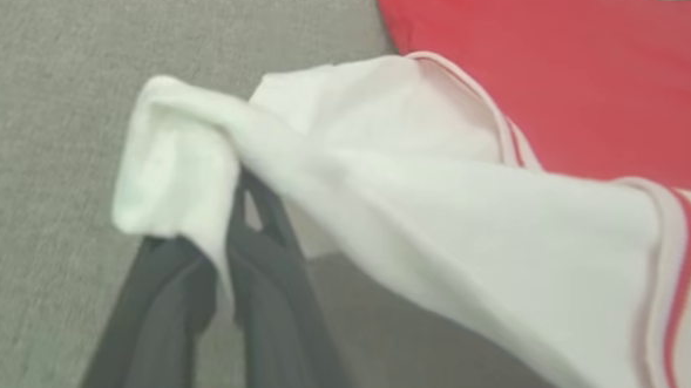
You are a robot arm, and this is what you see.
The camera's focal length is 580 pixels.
Are the camera and the spot at pixel <101, 43> separated by more than 40 centimeters? Return a boolean. -> False
Work out how far the spot at pixel <230, 38> is from the camera's viewpoint. In centimetres, please. -> Around 25.7 centimeters
Which is the far one, the spot at pixel <222, 18> or the spot at pixel <48, 92>? -> The spot at pixel <222, 18>
What depth would a depth sensor at the camera report for the spot at pixel <86, 332> (centimetres)? -> Around 16.0 centimeters
What is the depth value of the spot at pixel <380, 14> (centimetres)? -> Around 30.8 centimeters
depth of the spot at pixel <25, 244>
In centimetres, please. -> Around 16.8 centimeters
